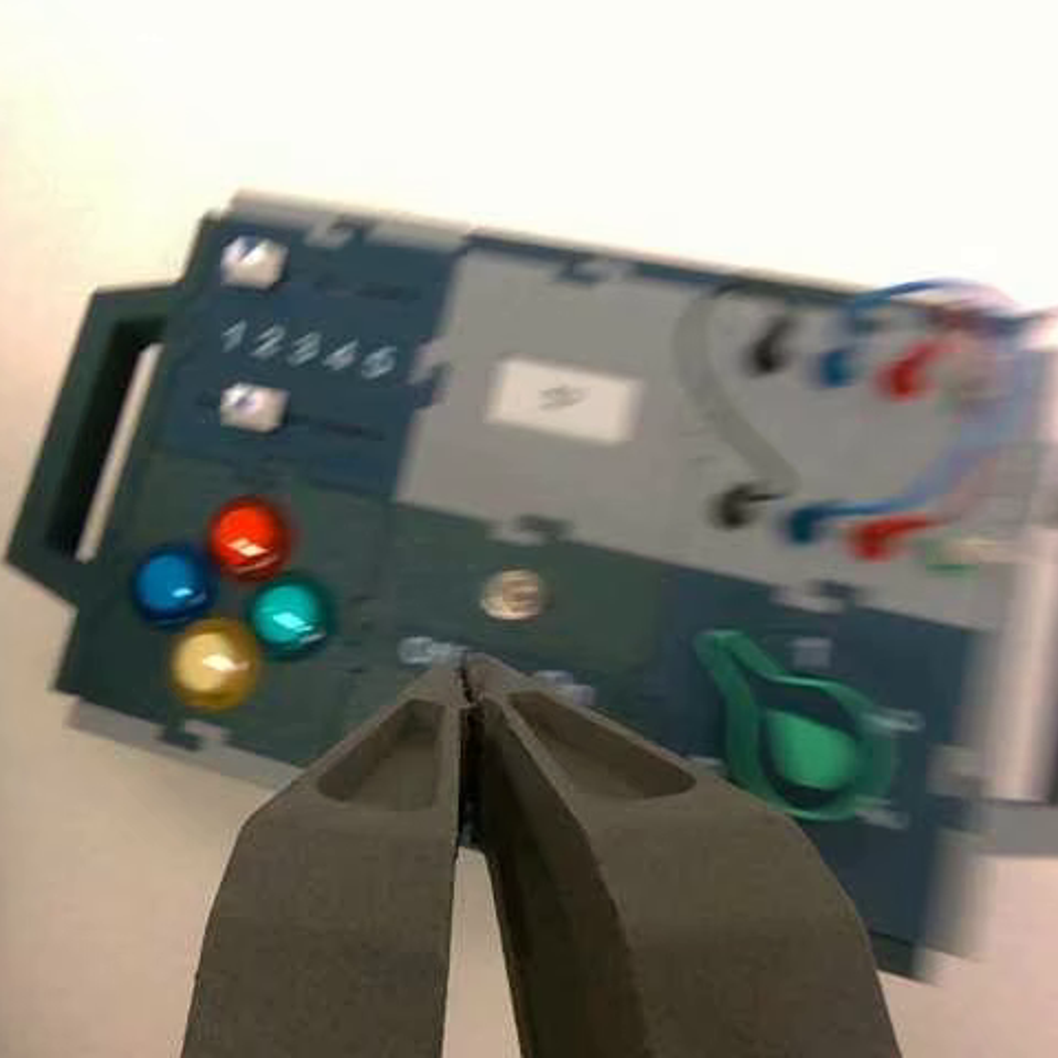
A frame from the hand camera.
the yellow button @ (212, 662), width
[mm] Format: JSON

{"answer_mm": 32}

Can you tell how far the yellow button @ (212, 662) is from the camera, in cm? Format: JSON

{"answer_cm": 33.5}

